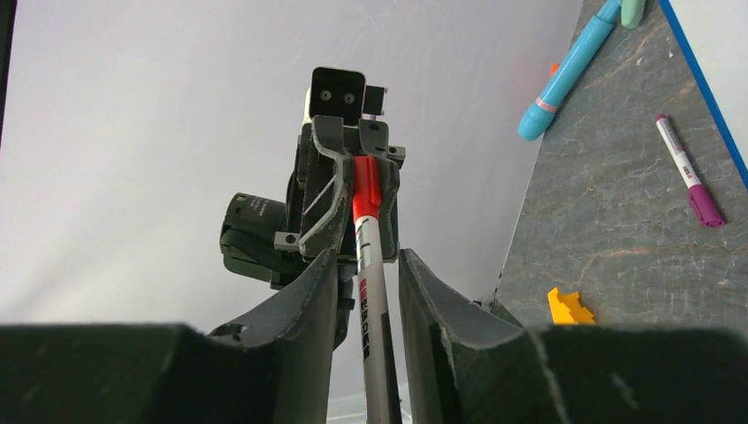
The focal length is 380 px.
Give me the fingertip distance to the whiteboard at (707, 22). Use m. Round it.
0.24 m

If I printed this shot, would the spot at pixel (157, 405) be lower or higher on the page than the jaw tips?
lower

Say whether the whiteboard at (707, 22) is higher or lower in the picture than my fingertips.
higher

